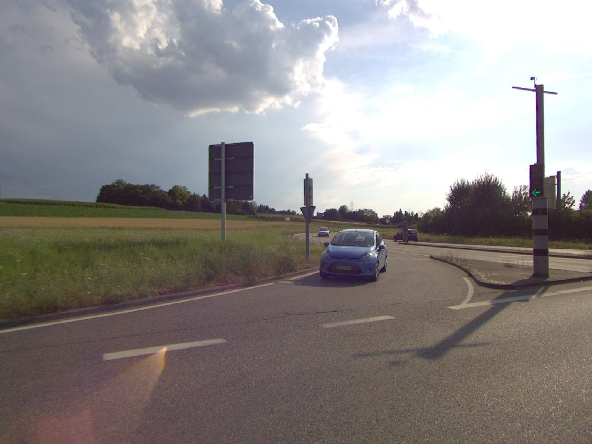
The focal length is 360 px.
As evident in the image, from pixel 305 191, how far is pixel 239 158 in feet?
11.5

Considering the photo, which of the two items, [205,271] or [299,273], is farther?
[299,273]

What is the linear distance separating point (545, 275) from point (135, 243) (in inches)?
506

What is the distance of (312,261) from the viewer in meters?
14.1

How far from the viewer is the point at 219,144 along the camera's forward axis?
1647cm

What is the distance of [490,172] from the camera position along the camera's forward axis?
173 feet

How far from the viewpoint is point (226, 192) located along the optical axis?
652 inches

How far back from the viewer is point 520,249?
23536 millimetres

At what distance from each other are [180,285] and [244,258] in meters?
2.87

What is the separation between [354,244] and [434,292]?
3.10 meters

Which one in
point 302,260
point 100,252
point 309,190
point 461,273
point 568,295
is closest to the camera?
point 568,295

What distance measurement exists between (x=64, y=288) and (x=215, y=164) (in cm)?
1115

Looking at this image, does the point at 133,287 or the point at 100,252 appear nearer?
the point at 133,287

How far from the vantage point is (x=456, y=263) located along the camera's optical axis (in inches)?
570

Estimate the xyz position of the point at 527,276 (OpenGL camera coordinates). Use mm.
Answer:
(6631, -1503, -10402)

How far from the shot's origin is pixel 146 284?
25.7 feet

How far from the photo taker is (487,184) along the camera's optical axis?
172ft

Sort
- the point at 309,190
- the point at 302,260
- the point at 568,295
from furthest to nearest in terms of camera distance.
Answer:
the point at 309,190 → the point at 302,260 → the point at 568,295

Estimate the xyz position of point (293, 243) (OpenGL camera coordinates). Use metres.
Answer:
(-0.14, -1.03, -17.96)

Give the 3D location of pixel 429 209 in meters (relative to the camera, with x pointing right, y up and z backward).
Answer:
(27.02, 2.30, -73.44)

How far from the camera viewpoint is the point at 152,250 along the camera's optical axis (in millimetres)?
11884

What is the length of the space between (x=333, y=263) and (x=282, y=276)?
1574mm

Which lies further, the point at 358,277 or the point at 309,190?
the point at 309,190
